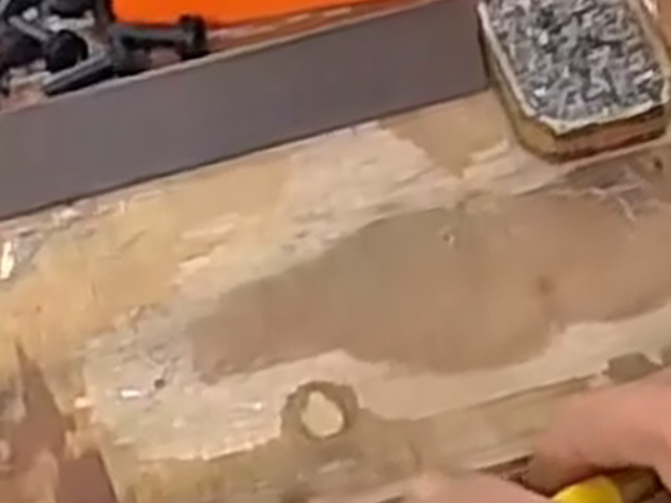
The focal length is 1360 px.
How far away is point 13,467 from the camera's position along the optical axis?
459mm

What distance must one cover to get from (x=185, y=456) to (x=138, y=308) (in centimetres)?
6.6

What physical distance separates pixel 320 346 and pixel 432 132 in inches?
4.22

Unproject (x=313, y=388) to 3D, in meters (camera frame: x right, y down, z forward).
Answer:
(-0.007, 0.047, 0.465)

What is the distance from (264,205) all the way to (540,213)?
0.337ft

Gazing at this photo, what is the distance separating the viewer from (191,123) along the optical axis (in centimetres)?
53.9

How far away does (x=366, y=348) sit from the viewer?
473 millimetres

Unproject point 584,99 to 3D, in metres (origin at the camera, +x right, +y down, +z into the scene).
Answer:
(0.093, -0.056, 0.513)

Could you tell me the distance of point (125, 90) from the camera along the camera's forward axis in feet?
1.73

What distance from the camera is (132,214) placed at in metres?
0.52

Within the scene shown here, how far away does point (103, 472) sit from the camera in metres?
0.45

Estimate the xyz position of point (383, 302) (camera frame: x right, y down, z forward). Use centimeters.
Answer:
(1.7, 1.8, 48.1)

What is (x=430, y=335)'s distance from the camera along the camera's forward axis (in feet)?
1.55

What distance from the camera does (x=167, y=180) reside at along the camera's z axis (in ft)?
1.73

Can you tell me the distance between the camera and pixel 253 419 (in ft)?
1.50
